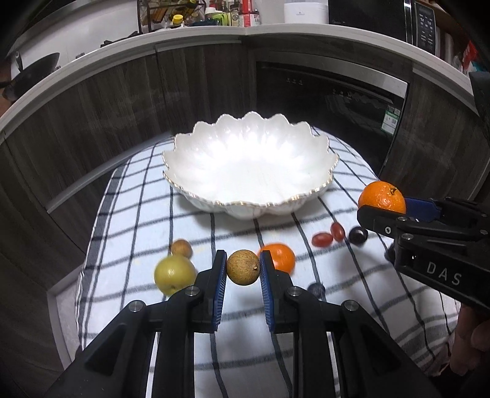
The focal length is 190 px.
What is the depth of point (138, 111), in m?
0.502
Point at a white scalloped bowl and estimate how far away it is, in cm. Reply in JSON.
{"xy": [250, 166], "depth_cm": 35.2}
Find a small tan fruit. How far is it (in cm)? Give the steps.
Location: (181, 246)
Endpoints: (171, 245), (192, 250)
Span in pixels = sqrt((192 - 171)^2 + (250 - 245)^2) = 22 px
True span ≈ 2.7 cm
Distance from the camera = focal length * true span / span in pixels = 190 * 2.7 / 22 = 23.3 cm
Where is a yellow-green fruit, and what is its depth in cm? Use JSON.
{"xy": [176, 272], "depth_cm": 17.4}
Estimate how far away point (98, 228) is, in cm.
25.6
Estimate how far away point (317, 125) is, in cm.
60.1
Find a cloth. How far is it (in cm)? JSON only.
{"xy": [141, 216], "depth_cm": 27.9}
